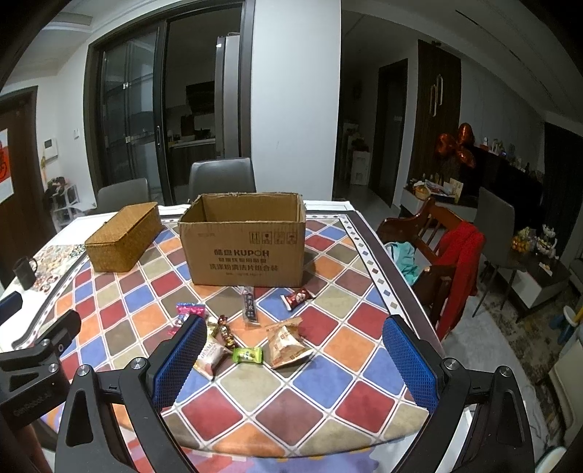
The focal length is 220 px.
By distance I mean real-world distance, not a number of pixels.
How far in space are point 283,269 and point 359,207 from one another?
8.533 ft

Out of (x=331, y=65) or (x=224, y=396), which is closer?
(x=224, y=396)

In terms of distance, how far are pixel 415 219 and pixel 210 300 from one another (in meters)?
0.841

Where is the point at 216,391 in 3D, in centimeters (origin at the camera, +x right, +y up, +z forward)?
(-11.2, -20.2, 26.1)

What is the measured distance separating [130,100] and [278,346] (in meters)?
2.091

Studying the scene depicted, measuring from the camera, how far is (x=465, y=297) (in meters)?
0.588

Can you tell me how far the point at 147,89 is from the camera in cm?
117.6

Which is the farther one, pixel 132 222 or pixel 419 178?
pixel 419 178

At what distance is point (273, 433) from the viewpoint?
0.702ft

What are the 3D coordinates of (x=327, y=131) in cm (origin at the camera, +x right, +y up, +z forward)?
(22.3, 82.5, 139.2)

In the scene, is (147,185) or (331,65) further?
(331,65)

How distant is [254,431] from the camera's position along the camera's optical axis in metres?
0.215

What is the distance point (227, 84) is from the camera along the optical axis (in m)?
1.286

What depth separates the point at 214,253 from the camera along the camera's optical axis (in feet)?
1.310

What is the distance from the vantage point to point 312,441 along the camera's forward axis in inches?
8.03

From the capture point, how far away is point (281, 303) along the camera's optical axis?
1.375 feet

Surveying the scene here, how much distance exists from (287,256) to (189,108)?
12.730 feet

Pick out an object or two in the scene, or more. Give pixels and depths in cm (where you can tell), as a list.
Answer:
- dark stick (250, 306): 38.8 cm
- red-brown candy (299, 297): 41.1 cm
- red garment (457, 262): 59.9 cm
- green candy (248, 355): 30.8 cm
- pink packet (190, 309)
- tan packet (286, 342): 30.9 cm
